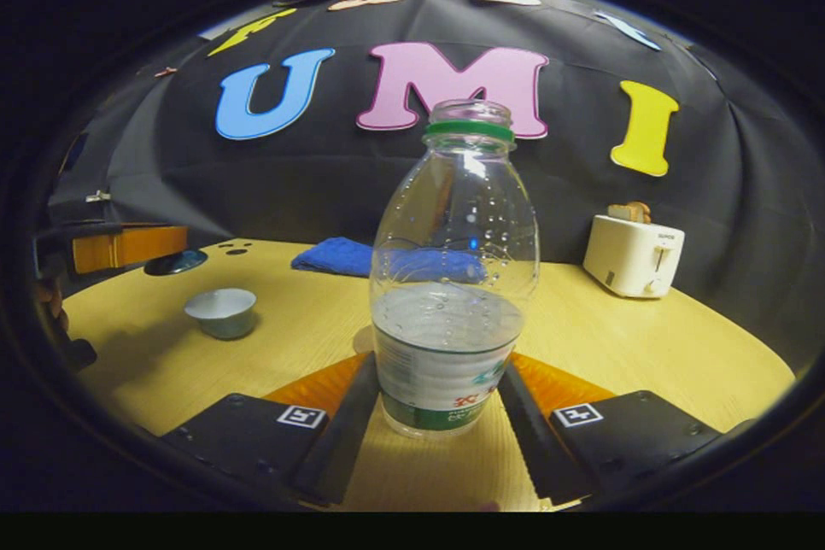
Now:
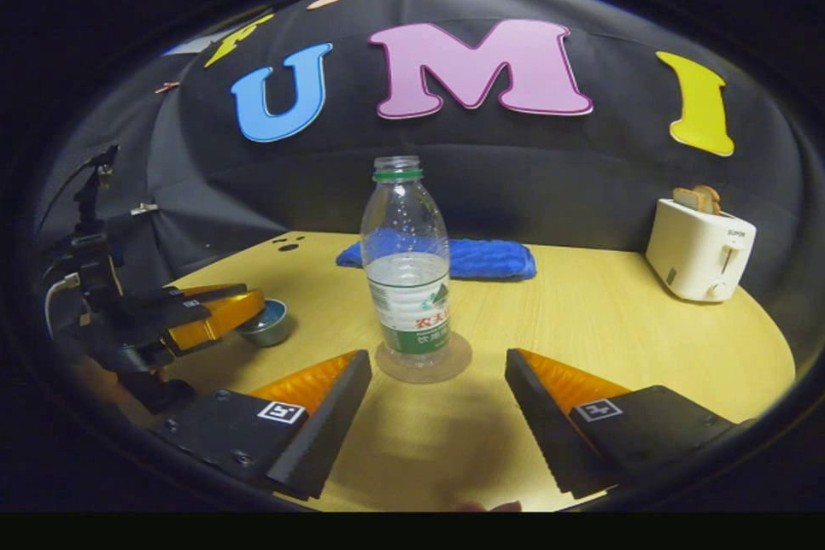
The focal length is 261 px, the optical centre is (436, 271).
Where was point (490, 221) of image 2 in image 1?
hidden
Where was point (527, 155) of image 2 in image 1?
hidden
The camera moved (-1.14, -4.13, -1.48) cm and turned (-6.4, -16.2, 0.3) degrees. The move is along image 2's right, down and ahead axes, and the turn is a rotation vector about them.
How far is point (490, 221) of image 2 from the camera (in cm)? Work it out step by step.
Match in image 1: hidden, so can't triangulate
Depth by eye ≈ 52.7 cm
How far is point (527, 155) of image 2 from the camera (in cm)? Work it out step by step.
Match in image 1: hidden, so can't triangulate
Depth by eye ≈ 41.1 cm
